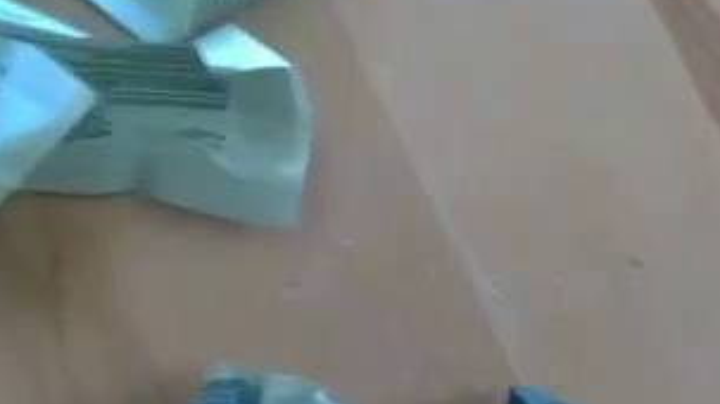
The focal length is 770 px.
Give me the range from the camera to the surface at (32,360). It's about 93 mm away.
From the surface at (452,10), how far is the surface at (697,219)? ~45 mm
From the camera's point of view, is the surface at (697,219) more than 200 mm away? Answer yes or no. No
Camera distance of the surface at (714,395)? Somewhere near 106 mm.
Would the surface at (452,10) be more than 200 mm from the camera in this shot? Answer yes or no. No
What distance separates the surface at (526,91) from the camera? About 110 mm.
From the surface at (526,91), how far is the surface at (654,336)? Somewhere around 38 mm.
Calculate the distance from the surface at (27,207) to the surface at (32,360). Best guess: 19 mm.
